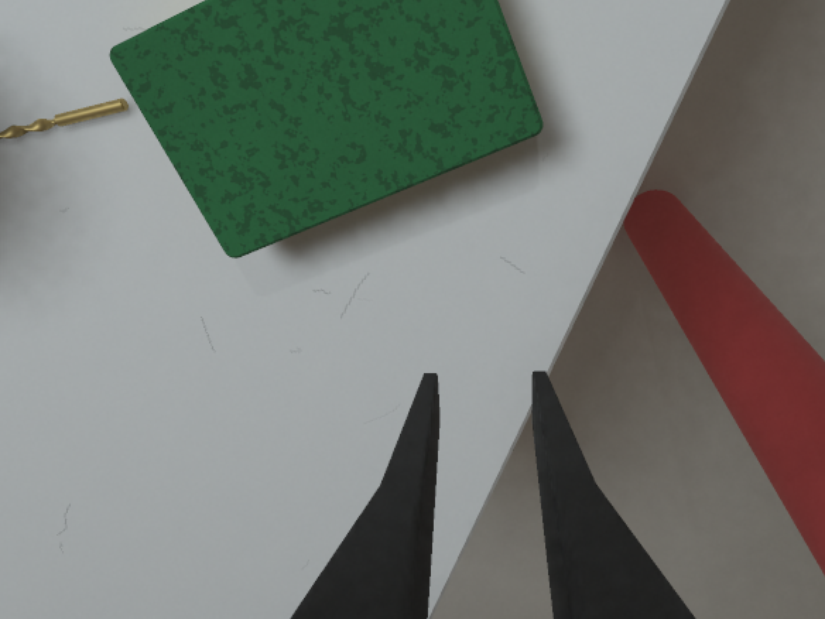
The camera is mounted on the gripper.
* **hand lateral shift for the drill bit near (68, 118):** left 136 mm
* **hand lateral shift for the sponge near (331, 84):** left 43 mm
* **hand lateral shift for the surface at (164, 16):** left 100 mm
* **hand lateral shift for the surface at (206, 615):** left 125 mm
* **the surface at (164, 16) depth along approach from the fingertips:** 142 mm
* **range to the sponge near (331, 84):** 191 mm
